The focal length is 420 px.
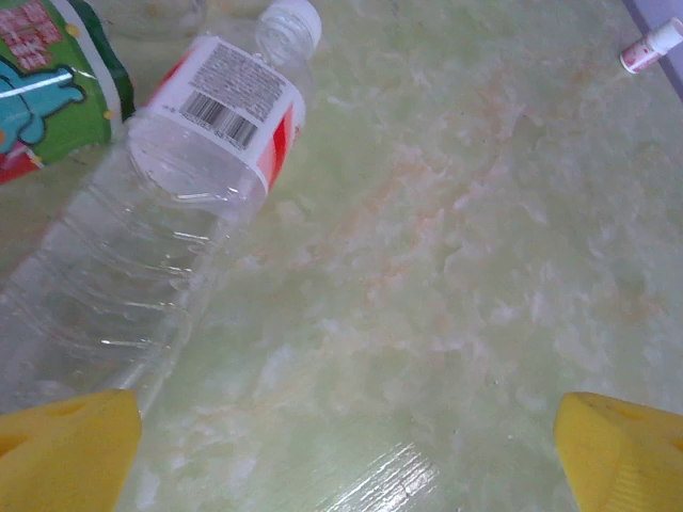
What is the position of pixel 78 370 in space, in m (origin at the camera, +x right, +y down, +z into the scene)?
(-0.090, 0.039, 0.142)

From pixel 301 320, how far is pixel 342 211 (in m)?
0.07

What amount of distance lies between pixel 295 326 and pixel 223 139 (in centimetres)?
10.0

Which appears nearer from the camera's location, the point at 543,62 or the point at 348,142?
the point at 348,142

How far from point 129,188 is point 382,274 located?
14.6 cm

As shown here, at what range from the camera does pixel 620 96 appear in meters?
0.43

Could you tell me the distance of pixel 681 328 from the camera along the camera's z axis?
1.154 ft

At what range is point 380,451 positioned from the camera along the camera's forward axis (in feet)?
0.70

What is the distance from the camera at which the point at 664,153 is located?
430 millimetres

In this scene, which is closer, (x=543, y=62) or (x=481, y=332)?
(x=481, y=332)

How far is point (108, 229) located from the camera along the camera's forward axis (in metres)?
0.14

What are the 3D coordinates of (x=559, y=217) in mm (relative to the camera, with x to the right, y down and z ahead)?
(172, -31, 329)

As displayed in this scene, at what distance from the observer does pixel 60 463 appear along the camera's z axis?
70 mm

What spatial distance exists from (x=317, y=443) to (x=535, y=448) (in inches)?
5.60

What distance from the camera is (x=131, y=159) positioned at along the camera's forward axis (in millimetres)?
147

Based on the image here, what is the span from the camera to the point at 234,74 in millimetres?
174

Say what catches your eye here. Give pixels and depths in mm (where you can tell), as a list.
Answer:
- clear bottle [139, 267]
- green label [49, 75]: 148 mm
- tiny bottle [651, 46]: 425 mm

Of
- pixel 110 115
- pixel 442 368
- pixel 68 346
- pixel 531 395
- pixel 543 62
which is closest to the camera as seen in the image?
pixel 68 346
